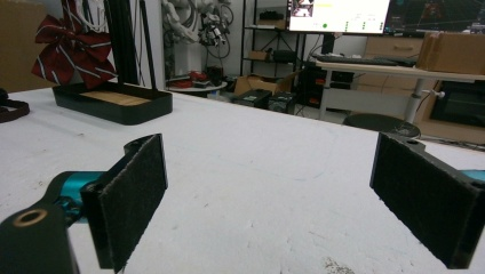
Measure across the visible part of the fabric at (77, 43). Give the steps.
Real size ≈ 12.9 cm
Endpoints: (35, 39), (110, 47)
Size in the image = √((110 - 35)² + (47 - 39)²) = 75 px
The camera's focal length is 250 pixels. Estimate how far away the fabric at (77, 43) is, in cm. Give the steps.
Depth = focal length · real size / size in the image = 250 · 12.9 / 75 = 43.0 cm
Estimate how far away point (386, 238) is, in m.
0.182
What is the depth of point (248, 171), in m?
0.259
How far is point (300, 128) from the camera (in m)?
0.386
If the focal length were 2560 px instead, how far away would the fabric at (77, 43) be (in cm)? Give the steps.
Depth = focal length · real size / size in the image = 2560 · 12.9 / 75 = 440.3 cm
